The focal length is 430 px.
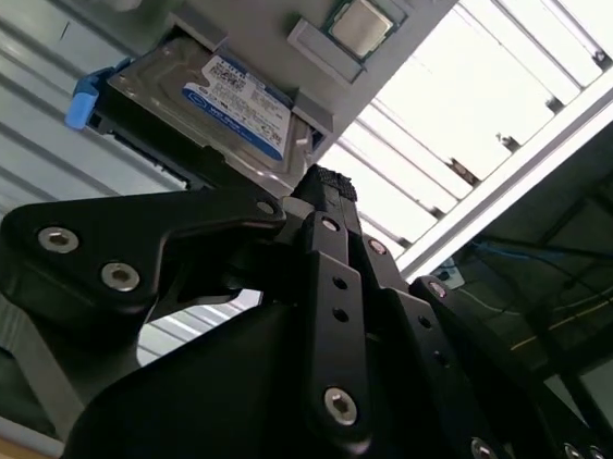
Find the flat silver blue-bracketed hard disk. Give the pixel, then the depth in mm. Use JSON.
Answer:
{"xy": [224, 106], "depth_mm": 219}

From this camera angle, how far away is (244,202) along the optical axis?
0.109 m

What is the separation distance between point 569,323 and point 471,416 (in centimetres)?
171.4

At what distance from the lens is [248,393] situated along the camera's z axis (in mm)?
68

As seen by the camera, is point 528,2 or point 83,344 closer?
point 83,344

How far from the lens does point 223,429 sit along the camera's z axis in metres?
0.061

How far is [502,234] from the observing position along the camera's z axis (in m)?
1.327

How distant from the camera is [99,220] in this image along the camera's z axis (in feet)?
0.263

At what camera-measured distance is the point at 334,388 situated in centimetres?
6.7

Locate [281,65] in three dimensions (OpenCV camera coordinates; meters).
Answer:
(-0.018, -0.115, 0.300)

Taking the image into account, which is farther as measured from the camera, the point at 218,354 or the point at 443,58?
the point at 443,58

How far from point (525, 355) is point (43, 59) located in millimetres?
1778

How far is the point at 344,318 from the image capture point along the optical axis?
8.5cm

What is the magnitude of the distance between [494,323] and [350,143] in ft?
4.721

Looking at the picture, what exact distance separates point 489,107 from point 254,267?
28.0cm

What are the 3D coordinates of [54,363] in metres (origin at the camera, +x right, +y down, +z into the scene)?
(-0.039, 0.021, 0.065)

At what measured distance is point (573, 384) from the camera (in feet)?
4.714

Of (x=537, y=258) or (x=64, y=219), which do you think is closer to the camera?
(x=64, y=219)
